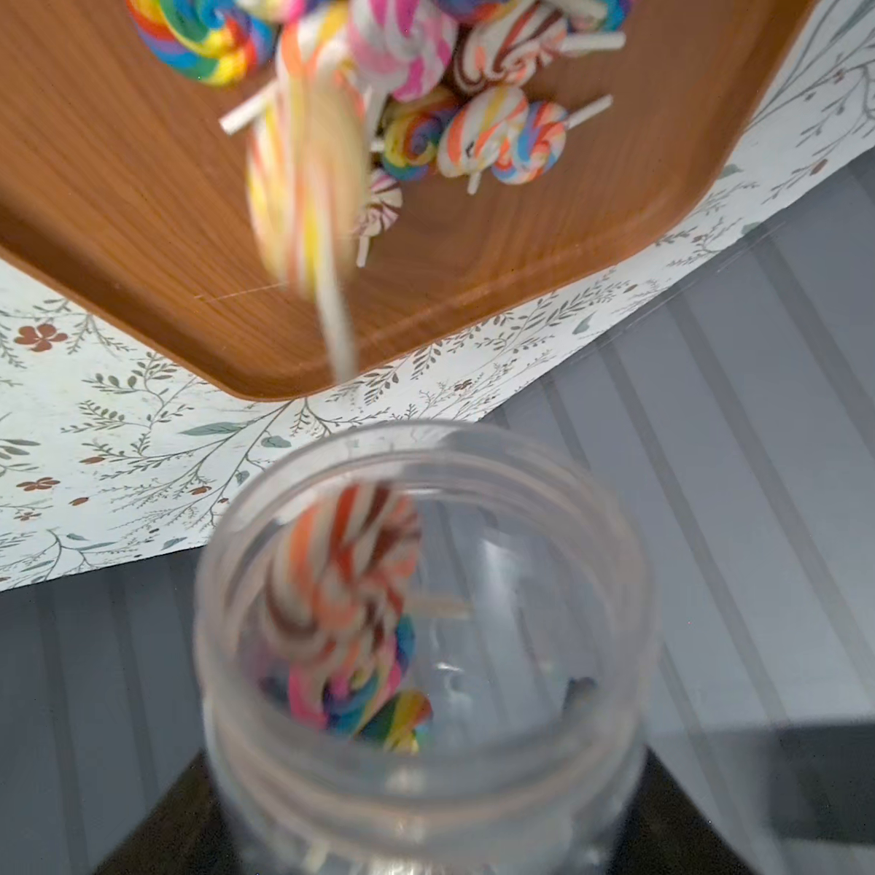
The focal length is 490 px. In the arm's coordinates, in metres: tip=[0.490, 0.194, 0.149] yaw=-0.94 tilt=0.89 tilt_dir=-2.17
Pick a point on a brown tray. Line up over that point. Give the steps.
Brown tray: at (12, 111)
Where the gripper would land: (252, 168)
Gap right in the image ≈ -0.040 m
Gap up in the image ≈ 0.029 m
Image right, in the arm's axes = (cos(yaw), sin(yaw)) = (cos(-0.94), sin(-0.94)) = (0.590, -0.808)
Image up, in the arm's axes = (-sin(yaw), cos(yaw)) = (0.808, 0.590)
Move = gap right × image right + gap up × image up = -0.040 × (0.590, -0.808) + 0.029 × (0.808, 0.590) = (0.000, 0.049) m
New position = tip + move = (0.490, 0.194) + (0.000, 0.049) = (0.490, 0.243) m
Length of the move = √(0.000² + 0.049²) = 0.049 m
Lined up already (within 0.02 m)? 0.049 ≥ 0.02, so no
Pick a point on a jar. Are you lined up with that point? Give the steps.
Jar: at (294, 785)
Where the gripper would land: (252, 168)
Gap right in the image ≈ -0.011 m (as if seen from straight overhead; perspective puts the point's pixel right of the landing spot)
Gap up in the image ≈ 0.051 m (as if seen from straight overhead; perspective puts the point's pixel below the landing spot)
Image right, in the arm's axes = (cos(yaw), sin(yaw)) = (cos(-0.94), sin(-0.94)) = (0.590, -0.808)
Image up, in the arm's axes = (-sin(yaw), cos(yaw)) = (0.808, 0.590)
Move = gap right × image right + gap up × image up = -0.011 × (0.590, -0.808) + 0.051 × (0.808, 0.590) = (0.035, 0.039) m
New position = tip + move = (0.490, 0.194) + (0.035, 0.039) = (0.525, 0.233) m
Length of the move = √(0.035² + 0.039²) = 0.052 m
Lined up (within 0.02 m)? 0.052 ≥ 0.02, so no
